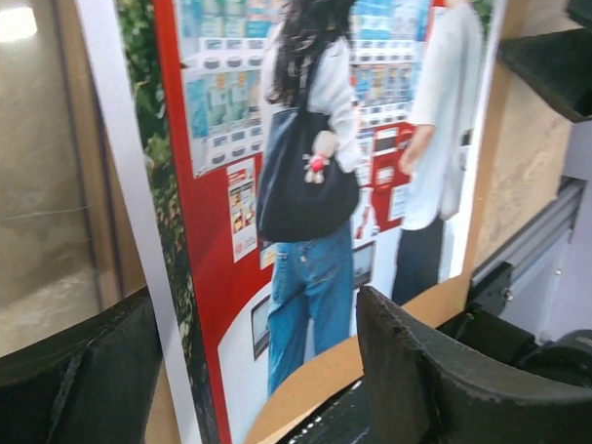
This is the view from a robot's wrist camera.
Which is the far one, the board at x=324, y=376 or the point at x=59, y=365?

the board at x=324, y=376

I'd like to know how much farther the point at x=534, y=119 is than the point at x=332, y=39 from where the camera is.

19.3 cm

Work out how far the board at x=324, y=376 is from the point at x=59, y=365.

23.6 cm

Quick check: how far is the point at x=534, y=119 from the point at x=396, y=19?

23.8 cm

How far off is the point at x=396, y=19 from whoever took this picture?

22.2 cm

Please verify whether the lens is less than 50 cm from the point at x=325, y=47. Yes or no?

yes

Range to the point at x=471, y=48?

27.9 cm

